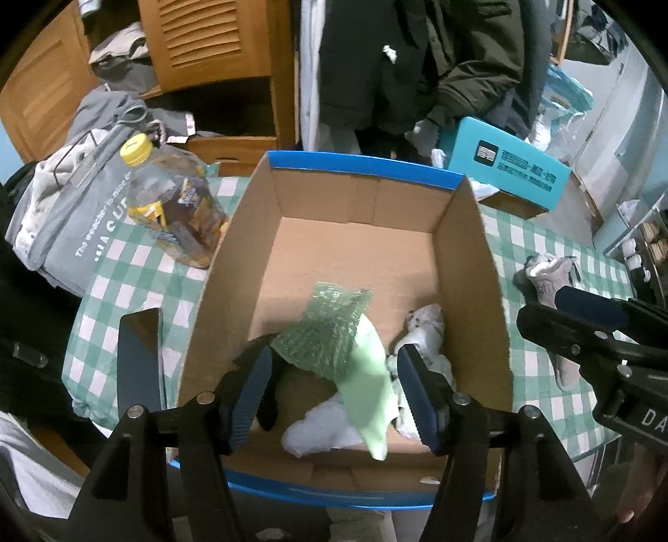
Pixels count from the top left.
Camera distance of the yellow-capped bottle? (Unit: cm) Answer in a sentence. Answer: Along the camera's viewing axis, the yellow-capped bottle is 19.7 cm out.
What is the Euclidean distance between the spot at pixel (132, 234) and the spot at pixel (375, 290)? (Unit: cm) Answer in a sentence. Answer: Between the spot at pixel (132, 234) and the spot at pixel (375, 290), the distance is 39.9 cm.
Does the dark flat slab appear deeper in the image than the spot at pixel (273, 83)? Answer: nope
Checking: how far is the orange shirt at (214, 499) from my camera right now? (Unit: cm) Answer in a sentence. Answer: This photo doesn't show any orange shirt.
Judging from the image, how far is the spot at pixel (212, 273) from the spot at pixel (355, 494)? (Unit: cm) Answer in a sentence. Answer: The straight-line distance between the spot at pixel (212, 273) and the spot at pixel (355, 494) is 19.0 cm.
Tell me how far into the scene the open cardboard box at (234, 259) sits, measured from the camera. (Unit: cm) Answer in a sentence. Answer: Along the camera's viewing axis, the open cardboard box at (234, 259) is 21.9 cm out.
